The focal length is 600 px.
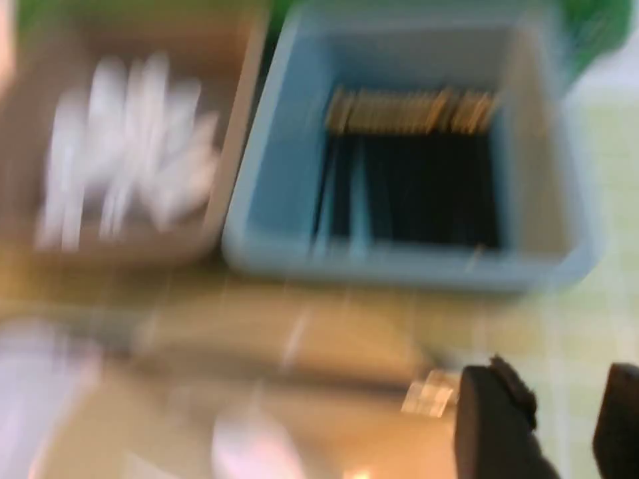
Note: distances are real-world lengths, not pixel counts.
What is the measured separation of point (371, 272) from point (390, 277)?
0.017 metres

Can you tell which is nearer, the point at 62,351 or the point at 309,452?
the point at 309,452

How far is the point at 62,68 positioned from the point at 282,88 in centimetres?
25.3

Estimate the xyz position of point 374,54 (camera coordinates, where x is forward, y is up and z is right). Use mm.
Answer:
(565, 172, 51)

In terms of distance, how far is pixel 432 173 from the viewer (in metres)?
0.540

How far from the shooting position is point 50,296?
1.691ft

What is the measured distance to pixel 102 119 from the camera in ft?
1.991

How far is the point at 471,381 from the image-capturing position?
101 mm

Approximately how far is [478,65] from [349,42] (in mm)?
120

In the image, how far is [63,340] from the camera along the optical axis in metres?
0.485

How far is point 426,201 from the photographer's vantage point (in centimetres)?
52.0

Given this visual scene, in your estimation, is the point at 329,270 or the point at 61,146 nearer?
the point at 329,270

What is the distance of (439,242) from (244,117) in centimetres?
19.3

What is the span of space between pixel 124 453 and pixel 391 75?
40.2 centimetres

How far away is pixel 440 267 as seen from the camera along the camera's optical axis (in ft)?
1.280

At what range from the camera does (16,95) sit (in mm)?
555

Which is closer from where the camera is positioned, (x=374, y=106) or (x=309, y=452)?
(x=309, y=452)

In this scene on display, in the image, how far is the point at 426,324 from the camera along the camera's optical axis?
445mm

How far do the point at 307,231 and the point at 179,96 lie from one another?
0.740ft

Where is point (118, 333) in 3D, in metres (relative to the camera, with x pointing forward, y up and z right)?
(0.484, -0.075, -0.161)

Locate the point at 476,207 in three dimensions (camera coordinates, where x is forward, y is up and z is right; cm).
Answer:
(50.7, 2.7, 13.2)
